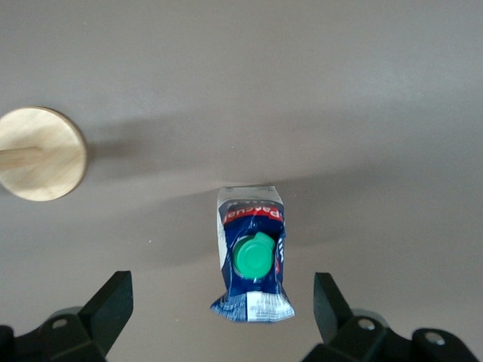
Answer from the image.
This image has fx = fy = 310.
### Horizontal alignment with the green cap requires moving which way, left or right?
right

### Distance of the green cap from the lens? I need it in inches.
9.2

